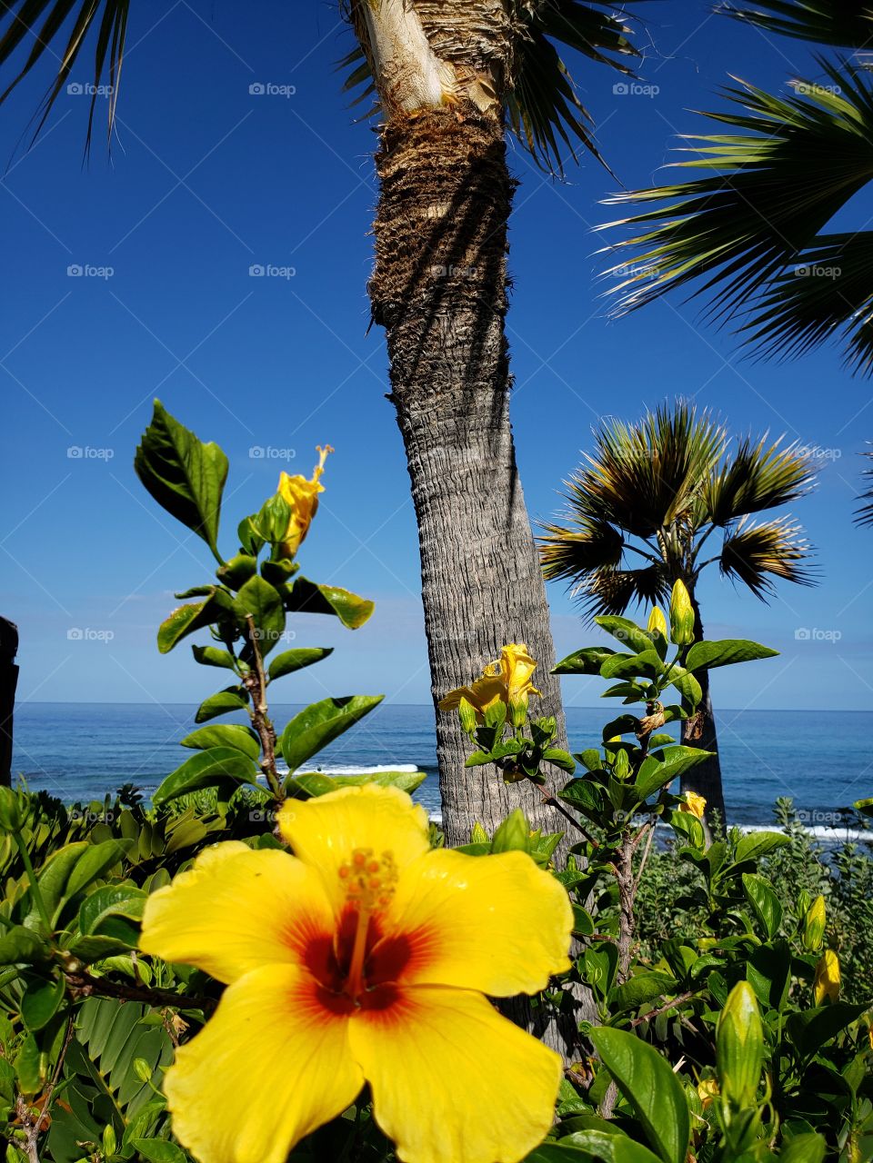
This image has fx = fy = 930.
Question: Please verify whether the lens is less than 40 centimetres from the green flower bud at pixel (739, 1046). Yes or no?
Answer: Yes.

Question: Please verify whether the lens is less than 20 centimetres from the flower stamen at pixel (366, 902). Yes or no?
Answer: No.

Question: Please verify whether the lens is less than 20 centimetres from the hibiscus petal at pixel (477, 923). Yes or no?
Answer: No.

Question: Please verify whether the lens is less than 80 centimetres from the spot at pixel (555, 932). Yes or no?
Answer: Yes.

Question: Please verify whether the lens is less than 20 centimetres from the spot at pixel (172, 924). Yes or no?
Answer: No.

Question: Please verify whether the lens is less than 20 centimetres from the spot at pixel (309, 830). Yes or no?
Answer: No.

